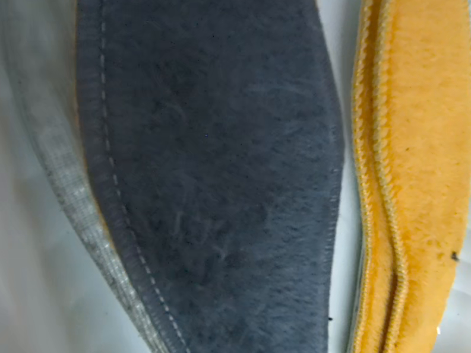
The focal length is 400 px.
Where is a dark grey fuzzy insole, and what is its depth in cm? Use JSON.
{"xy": [204, 74], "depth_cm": 10.7}
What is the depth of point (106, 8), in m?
0.094
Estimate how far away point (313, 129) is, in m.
0.129
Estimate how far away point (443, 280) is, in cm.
22.4
